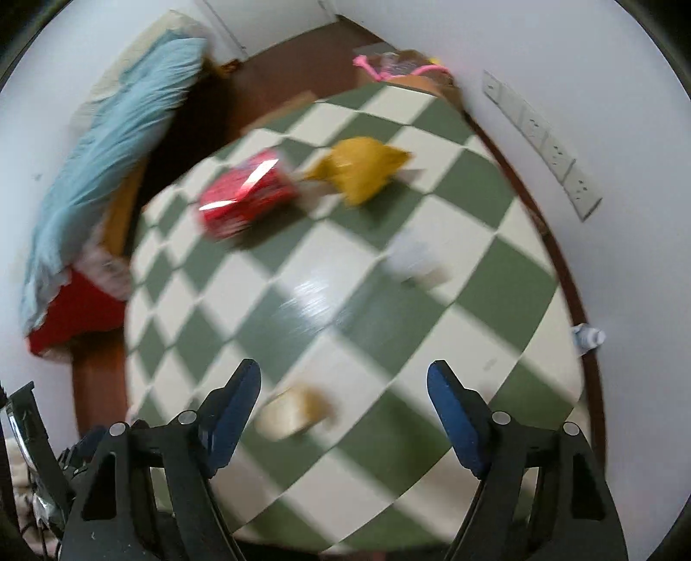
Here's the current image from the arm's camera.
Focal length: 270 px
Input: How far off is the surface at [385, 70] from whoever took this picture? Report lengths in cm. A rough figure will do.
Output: 72 cm.
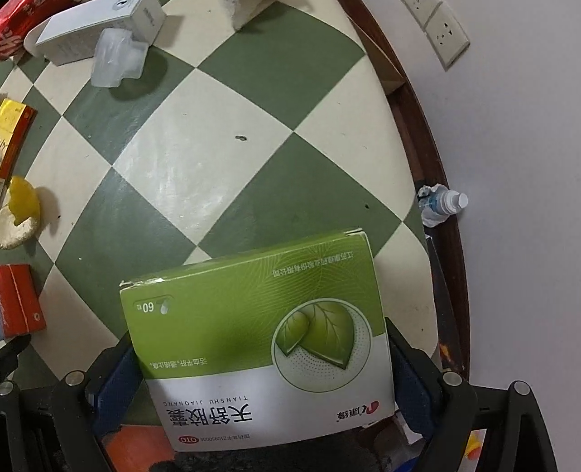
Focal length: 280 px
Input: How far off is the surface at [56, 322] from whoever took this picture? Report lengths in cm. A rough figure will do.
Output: 12 cm.
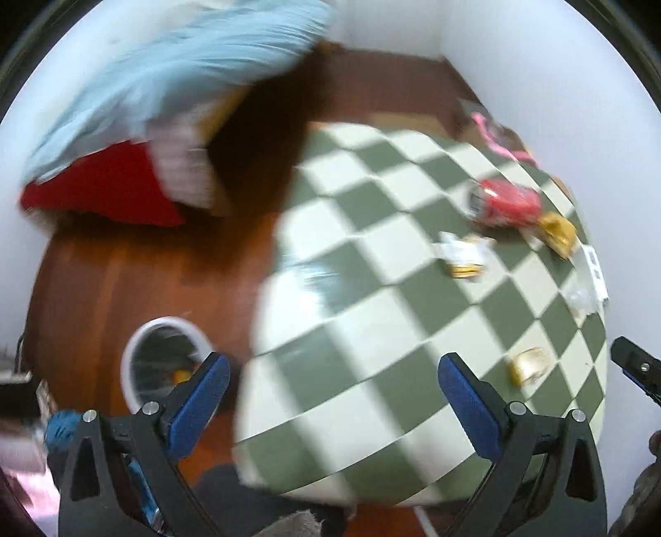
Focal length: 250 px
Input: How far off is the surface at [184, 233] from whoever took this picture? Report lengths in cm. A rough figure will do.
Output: 85 cm.
